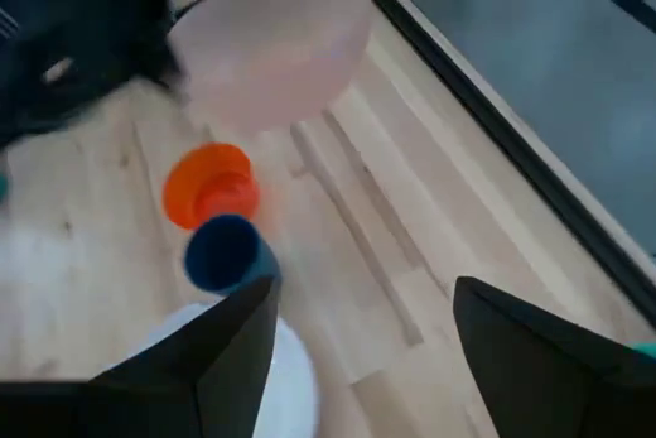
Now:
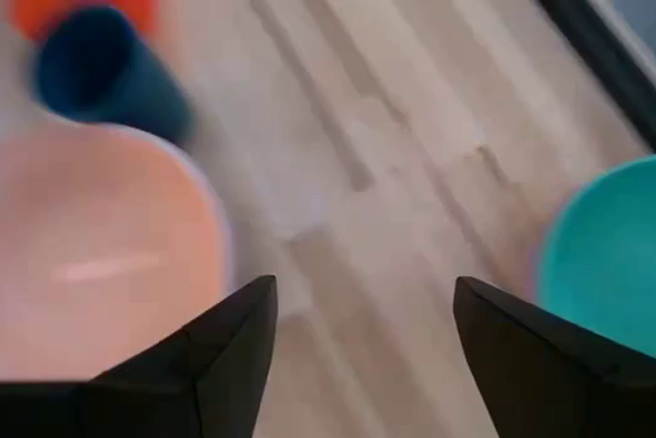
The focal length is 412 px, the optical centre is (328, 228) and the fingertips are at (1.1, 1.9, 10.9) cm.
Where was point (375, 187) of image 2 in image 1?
[423, 343]
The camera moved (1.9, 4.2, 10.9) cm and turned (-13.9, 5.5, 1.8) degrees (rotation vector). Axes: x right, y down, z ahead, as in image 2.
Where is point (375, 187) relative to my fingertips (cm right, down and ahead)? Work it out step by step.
Same point in image 1: (423, 343)
Lens distortion: small
Without the rotation = (423, 343) rotated by (13.9, -5.5, -1.8) degrees = (381, 237)
Parallax in y = 237 - 187 = 50 px
Pixels from centre = 237 - 228 = 9 px
Depth = (focal length * move down - pixels from centre * move ahead) / parallax = (412 * 4.2 - 9 * 10.9) / 50 = (1730.4 - 98.1) / 50 = 1632.3 / 50 = 32.6 cm
Right of the camera = (x - centre x) * depth / focal length = (375 - 328) * 32.6 / 412 = 3.7 cm
Down from the camera = (y - centre y) * depth / focal length = (187 - 228) * 32.6 / 412 = -3.2 cm
Offset = (right, down, depth) - fingertips = (3.7, -3.2, 32.6) - (1.1, 1.9, 10.9) = (2.6, -5.1, 21.7) cm
Between the fingers? no
